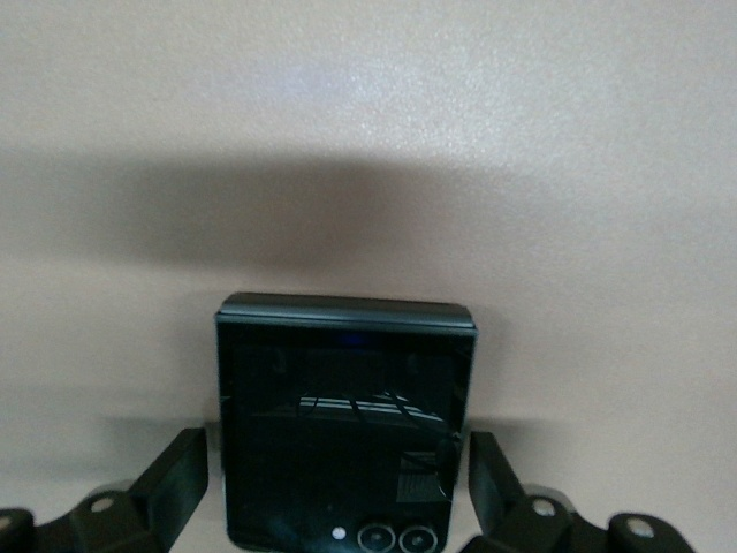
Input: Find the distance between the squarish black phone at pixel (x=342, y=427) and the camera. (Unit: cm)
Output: 13.0 centimeters
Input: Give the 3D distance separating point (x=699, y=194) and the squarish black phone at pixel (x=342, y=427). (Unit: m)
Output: 0.124 meters
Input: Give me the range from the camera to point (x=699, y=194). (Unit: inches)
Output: 5.0 inches
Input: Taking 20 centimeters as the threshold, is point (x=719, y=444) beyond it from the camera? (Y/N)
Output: N
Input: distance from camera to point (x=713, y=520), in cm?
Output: 15.6 centimeters
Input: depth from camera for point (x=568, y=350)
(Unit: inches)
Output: 5.5 inches
